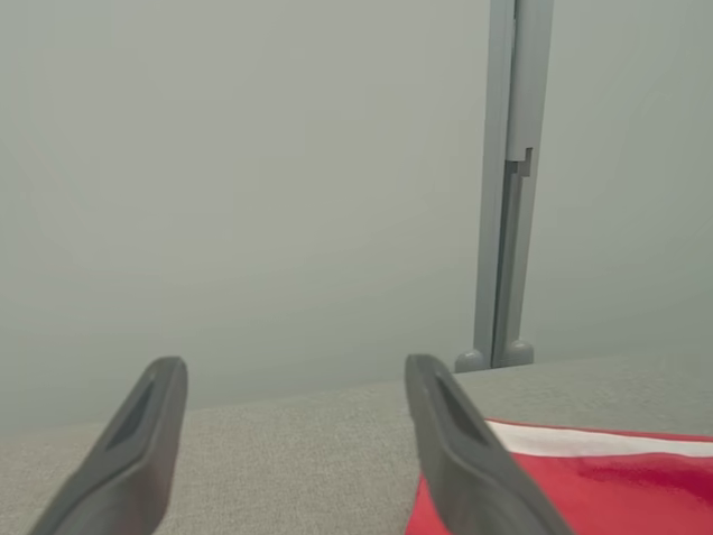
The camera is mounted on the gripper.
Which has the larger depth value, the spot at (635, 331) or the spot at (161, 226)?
The spot at (635, 331) is the farther one.

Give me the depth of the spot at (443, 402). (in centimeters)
About 9.2 centimeters from the camera.

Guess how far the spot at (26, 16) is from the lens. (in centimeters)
About 49.3 centimeters from the camera.

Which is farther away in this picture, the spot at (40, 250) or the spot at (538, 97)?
That's the spot at (538, 97).

